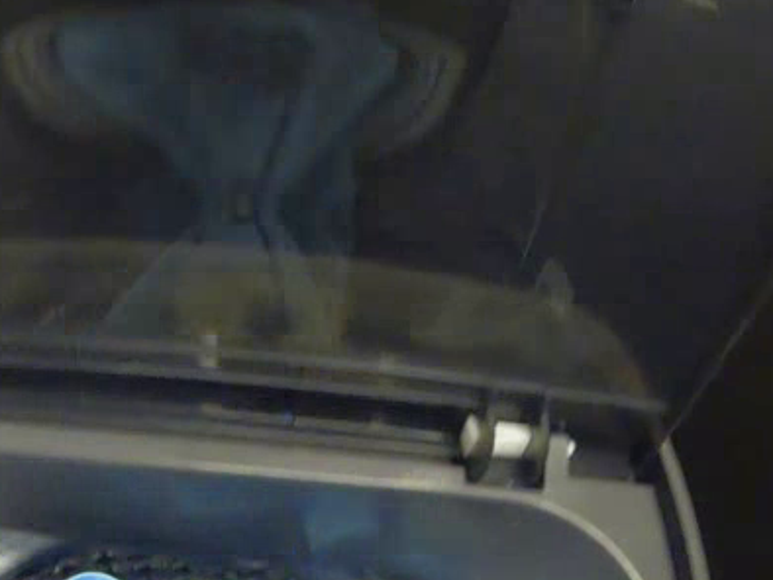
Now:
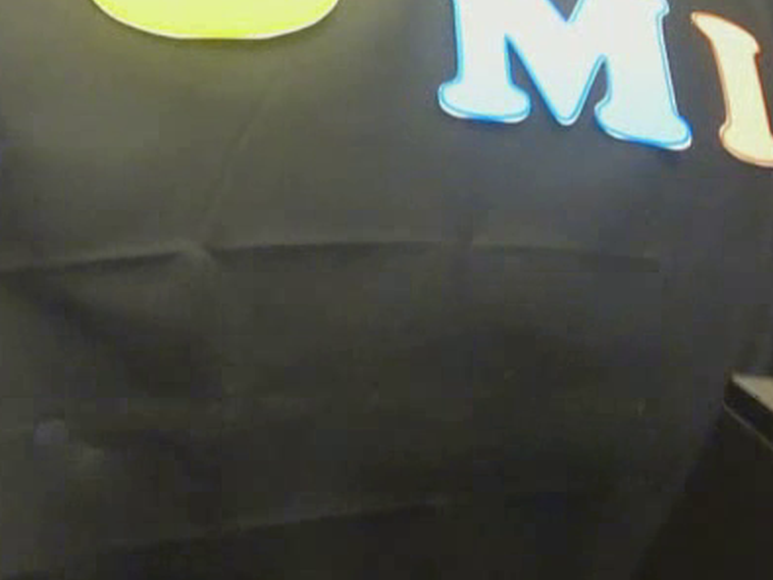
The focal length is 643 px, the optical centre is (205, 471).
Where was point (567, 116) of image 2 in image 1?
out of view
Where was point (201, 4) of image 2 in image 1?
out of view
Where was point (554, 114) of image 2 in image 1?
out of view
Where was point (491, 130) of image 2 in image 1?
out of view
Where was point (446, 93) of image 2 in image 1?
out of view
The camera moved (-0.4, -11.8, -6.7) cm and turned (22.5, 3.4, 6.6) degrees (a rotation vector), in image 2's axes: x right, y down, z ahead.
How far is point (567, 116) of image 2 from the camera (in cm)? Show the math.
Same point in image 1: out of view, so can't triangulate
Estimated depth ≈ 57.1 cm
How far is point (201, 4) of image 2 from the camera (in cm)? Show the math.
Same point in image 1: out of view, so can't triangulate
Estimated depth ≈ 49.8 cm
